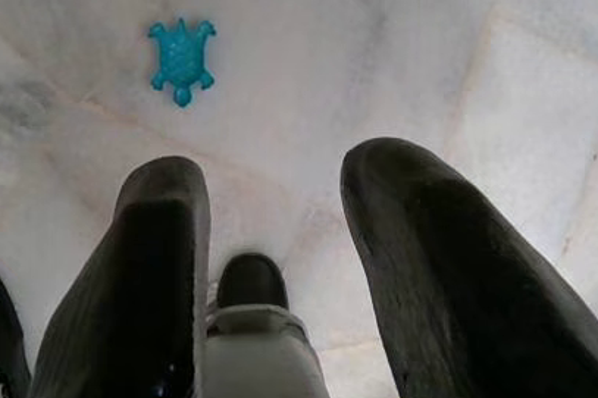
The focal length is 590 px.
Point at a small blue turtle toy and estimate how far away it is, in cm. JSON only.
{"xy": [179, 60], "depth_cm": 61.7}
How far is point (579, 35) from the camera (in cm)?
60.7
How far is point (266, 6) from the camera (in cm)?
62.9
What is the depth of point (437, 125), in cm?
61.4
